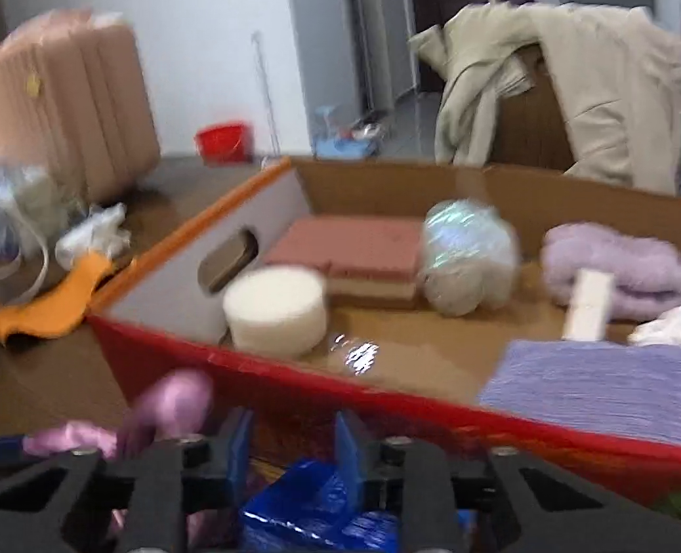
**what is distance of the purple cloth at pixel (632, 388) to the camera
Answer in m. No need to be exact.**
That's 0.18 m.

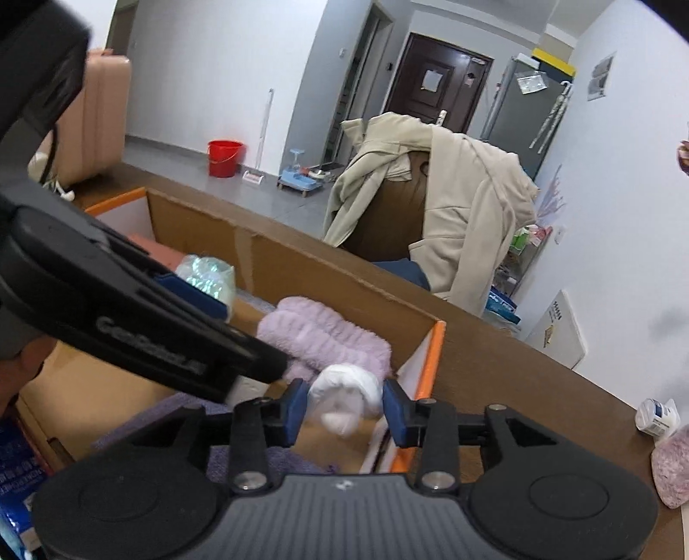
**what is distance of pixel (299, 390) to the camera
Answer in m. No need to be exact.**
That's 0.12 m.

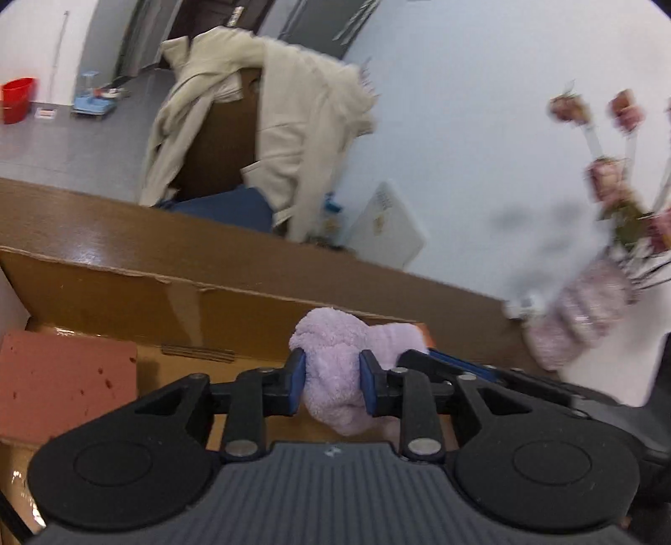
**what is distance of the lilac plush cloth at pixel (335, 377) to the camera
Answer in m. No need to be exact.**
That's 0.13 m.

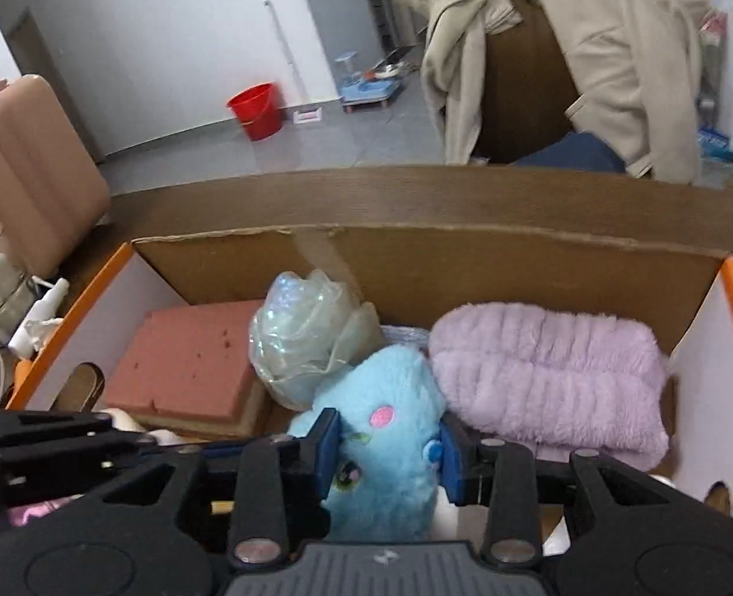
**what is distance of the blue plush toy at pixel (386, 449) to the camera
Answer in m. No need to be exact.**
That's 0.13 m.

